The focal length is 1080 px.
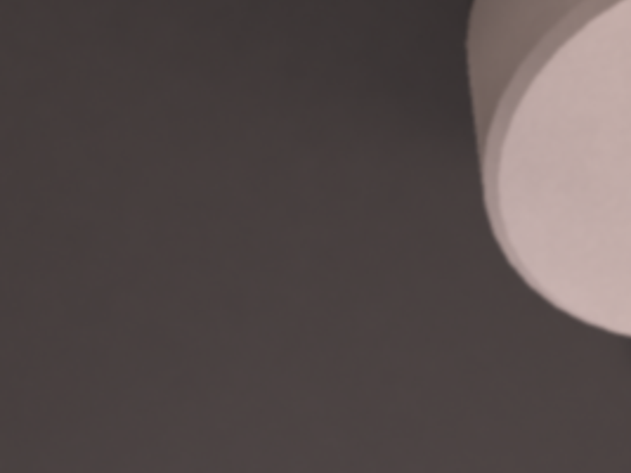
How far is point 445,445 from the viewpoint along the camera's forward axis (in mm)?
155

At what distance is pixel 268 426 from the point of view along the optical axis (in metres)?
0.155

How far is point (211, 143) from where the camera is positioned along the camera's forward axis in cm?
12.8

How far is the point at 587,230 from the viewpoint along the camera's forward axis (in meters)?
0.098
